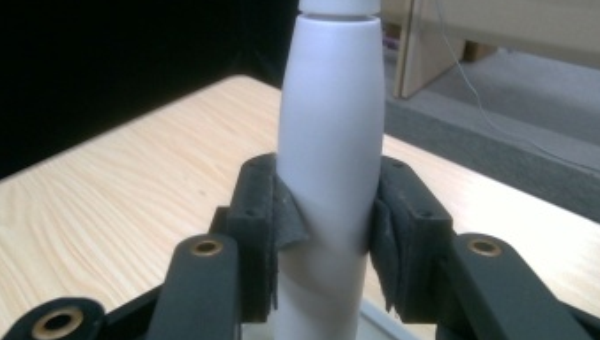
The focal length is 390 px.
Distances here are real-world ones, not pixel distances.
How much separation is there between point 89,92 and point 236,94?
0.224 meters

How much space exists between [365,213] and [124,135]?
17.67 inches

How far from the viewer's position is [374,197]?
93 mm

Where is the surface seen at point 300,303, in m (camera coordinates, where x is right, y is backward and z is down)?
(0.000, -0.101, 0.035)

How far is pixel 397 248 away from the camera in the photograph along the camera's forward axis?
8.1cm

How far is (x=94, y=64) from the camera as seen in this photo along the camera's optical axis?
547mm

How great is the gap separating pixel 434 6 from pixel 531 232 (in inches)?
57.33

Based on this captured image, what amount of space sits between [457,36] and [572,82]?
0.864 meters

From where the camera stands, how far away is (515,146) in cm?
160.7

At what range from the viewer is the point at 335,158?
0.083 metres

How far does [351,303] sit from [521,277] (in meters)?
0.050

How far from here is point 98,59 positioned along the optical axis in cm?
54.7

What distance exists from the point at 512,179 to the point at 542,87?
2.476 feet

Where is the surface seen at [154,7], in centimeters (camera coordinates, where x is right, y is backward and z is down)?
(-22.4, -57.6, -25.0)

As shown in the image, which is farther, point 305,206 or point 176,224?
point 176,224

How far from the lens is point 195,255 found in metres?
0.067

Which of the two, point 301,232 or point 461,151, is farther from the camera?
point 461,151

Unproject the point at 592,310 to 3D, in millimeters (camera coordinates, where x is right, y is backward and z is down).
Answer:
(208, -283, 100)

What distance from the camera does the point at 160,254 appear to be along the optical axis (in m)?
0.327

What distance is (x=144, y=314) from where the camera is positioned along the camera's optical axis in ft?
0.218

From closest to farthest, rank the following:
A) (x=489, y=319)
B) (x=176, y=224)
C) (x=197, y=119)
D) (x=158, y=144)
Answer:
(x=489, y=319)
(x=176, y=224)
(x=158, y=144)
(x=197, y=119)

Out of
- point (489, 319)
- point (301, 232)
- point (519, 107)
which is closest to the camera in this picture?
point (489, 319)

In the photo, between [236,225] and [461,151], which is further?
[461,151]
